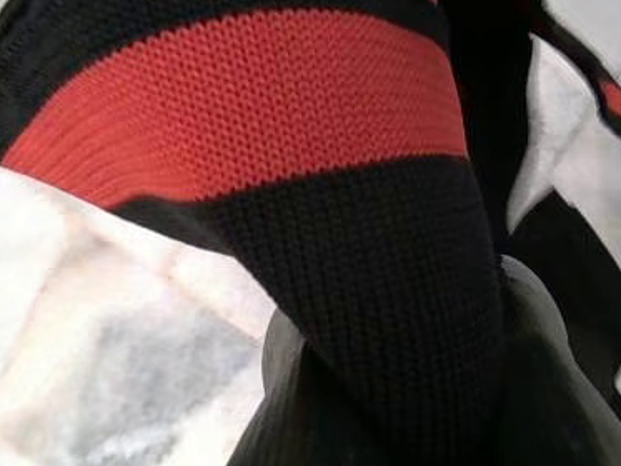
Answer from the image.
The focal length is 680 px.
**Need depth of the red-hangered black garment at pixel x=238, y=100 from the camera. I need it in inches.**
2.3

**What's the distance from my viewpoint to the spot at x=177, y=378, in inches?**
28.3

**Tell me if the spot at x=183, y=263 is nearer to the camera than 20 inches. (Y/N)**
N

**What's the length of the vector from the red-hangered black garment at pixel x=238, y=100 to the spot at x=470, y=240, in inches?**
0.9

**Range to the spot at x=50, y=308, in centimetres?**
77.4

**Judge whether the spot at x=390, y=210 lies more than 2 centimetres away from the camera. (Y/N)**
Y

